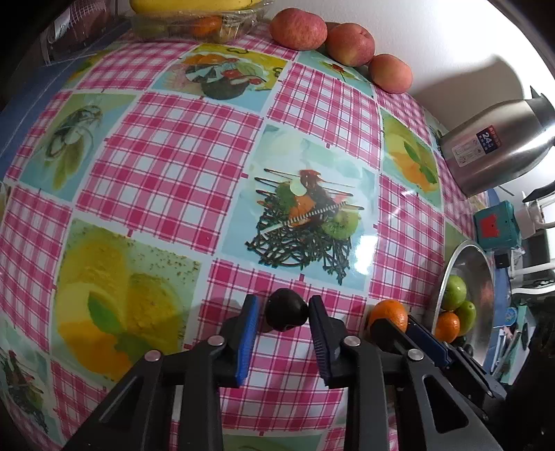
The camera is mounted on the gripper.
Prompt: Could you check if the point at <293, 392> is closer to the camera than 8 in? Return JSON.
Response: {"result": true}

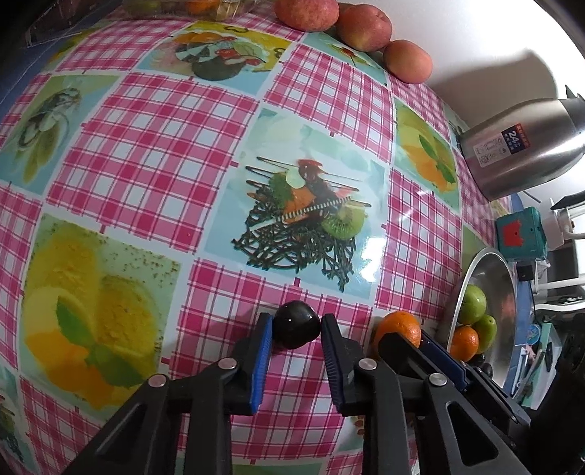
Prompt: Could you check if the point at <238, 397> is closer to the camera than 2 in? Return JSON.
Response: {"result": false}

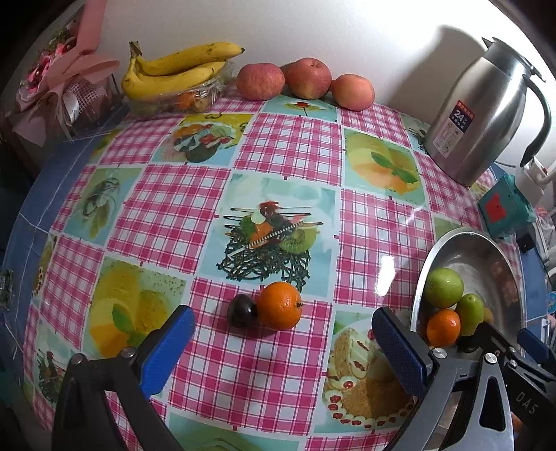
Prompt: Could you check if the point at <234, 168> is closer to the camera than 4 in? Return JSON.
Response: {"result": false}

